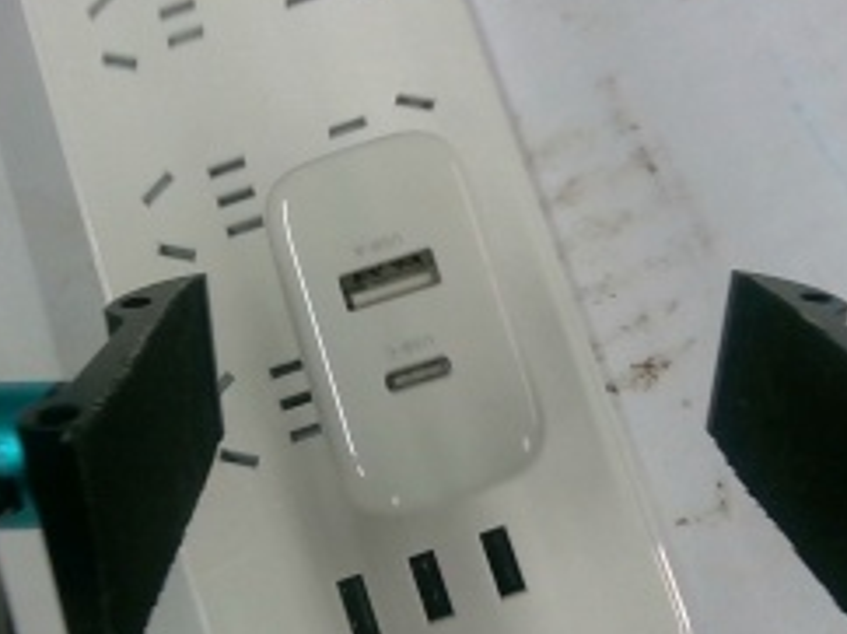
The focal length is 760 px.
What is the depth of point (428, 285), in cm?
14.4
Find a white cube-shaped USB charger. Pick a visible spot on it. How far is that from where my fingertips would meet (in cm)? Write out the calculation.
Where the fingertips would meet: at (465, 411), depth ≈ 11.2 cm
White cube-shaped USB charger: at (407, 324), depth ≈ 14.4 cm
Ahead = object depth − fingertip depth = 14.4 − 11.2 = 3.2 cm
Right of the fingertips ≈ -0.8 cm
Down from the fingertips ≈ -1.5 cm
Total distance = √(ahead² + right² + down²) = √(3.2² + (-0.8)² + (-1.5)²) = 3.6 cm
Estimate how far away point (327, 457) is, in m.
0.141
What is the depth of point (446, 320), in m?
0.143
